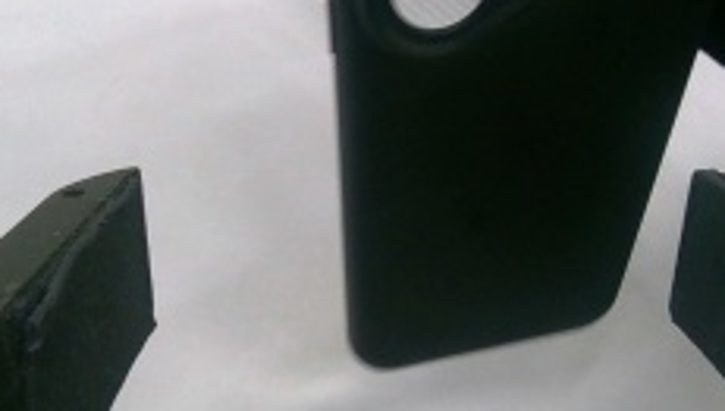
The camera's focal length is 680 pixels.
Operator: Work out how far the spot at pixel x=535, y=58 is from the camera's viewpoint.
[A] 18.8 cm [B] 13.0 cm
Robot: [B] 13.0 cm
Operator: Depth order question: does the spot at pixel x=331, y=189 come after the phone case at x=484, y=117 going away from the camera?
[A] Yes [B] No
Robot: [A] Yes
Operator: How far from the spot at pixel x=503, y=29 is the phone case at x=484, y=117, in centimeters?
Robot: 1.9 cm.
Operator: is the spot at pixel x=503, y=29 closer than 10 cm to the camera
[A] Yes [B] No
Robot: [B] No
